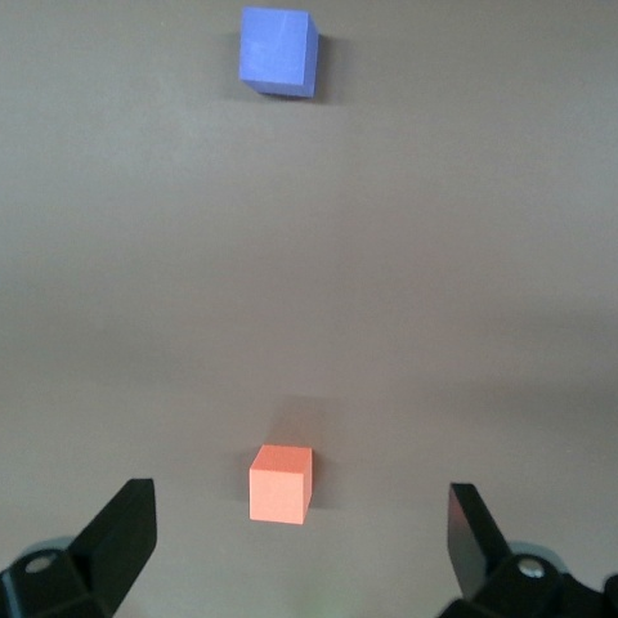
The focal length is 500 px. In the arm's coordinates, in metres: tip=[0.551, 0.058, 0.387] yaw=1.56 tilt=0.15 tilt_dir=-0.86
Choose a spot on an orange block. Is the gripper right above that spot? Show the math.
Orange block: pixel (281, 486)
Where the gripper would land: (365, 290)
Gap right in the picture ≈ -0.091 m
Gap up in the picture ≈ -0.208 m
Picture right, in the arm's axes = (cos(yaw), sin(yaw)) = (cos(1.56), sin(1.56)) = (0.011, 1.000)
Picture up, in the arm's axes = (-sin(yaw), cos(yaw)) = (-1.000, 0.011)
Move = gap right * picture right + gap up * picture up = -0.091 * (0.011, 1.000) + (-0.208) * (-1.000, 0.011) = (0.207, -0.093) m
Target = tip + move = (0.551, 0.058) + (0.207, -0.093) = (0.758, -0.035) m
Length of the move = sqrt(0.207^2 + (-0.093)^2) = 0.227 m
Lined up (within 0.02 m)? 0.227 >= 0.02, so no
